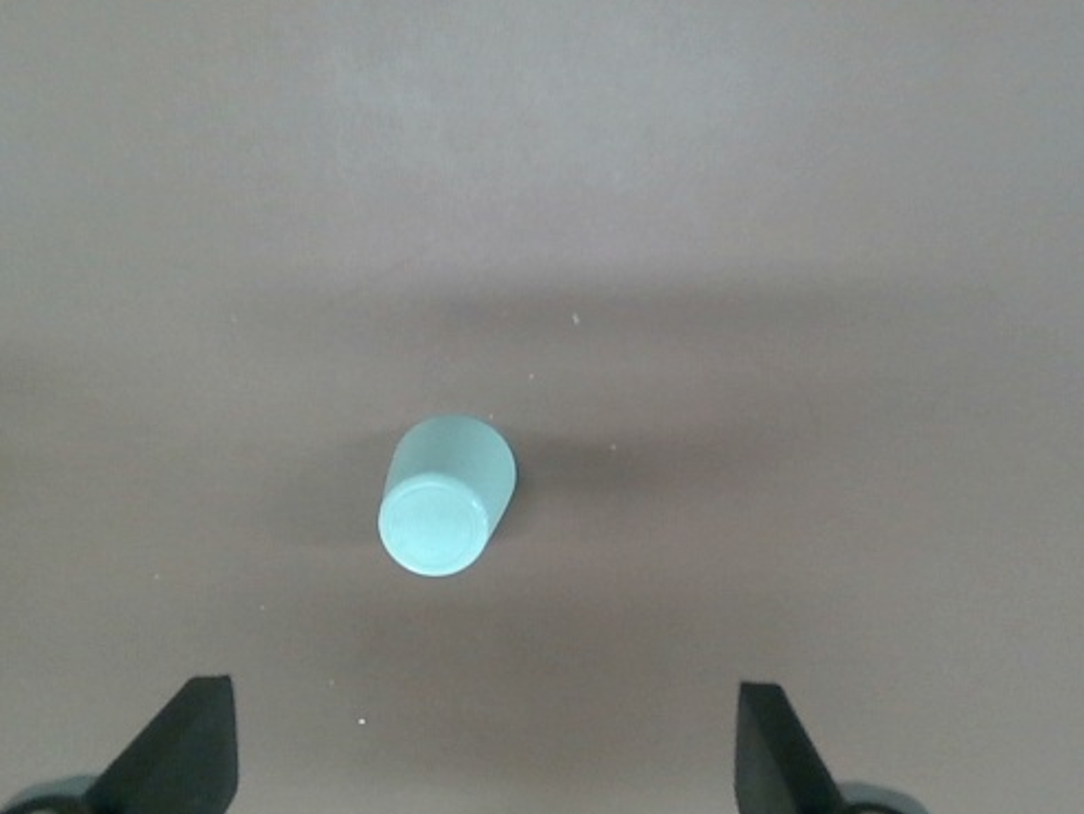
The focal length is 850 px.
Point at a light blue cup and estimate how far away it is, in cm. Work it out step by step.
Location: (449, 487)
Endpoints: (387, 476), (502, 514)
Size in the image = √((502 − 387)² + (514 − 476)²) = 121 px
Real size ≈ 6.4 cm
Depth = focal length × real size / size in the image = 850 × 6.4 / 121 = 45.0 cm
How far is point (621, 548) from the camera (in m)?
0.526
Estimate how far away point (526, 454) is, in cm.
51.3
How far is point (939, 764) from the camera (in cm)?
55.8
